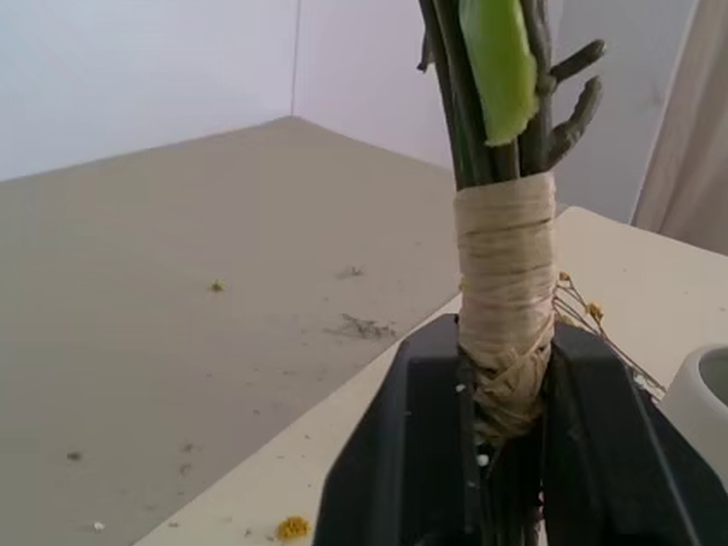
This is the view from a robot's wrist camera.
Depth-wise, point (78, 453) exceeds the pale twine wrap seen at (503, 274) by 25.8 centimeters.
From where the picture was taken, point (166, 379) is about 38.8 centimeters away.
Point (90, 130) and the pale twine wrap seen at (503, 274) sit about 63.2 centimeters from each other.
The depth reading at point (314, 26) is 85.0 centimeters.
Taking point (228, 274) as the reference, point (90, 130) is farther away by 12.7 centimeters.
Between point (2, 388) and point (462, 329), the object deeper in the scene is point (2, 388).
